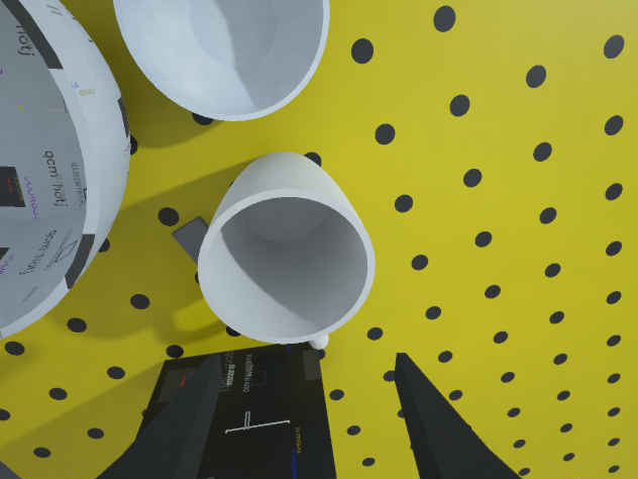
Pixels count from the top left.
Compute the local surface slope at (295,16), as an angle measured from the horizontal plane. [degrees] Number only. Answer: 45
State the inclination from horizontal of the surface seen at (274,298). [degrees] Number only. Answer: 88
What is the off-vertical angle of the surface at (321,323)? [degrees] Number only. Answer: 1
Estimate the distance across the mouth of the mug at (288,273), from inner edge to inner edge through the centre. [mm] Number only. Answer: 69
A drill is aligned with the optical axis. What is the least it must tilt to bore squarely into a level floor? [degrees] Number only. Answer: 25
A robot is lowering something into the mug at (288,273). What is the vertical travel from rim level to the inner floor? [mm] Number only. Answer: 95
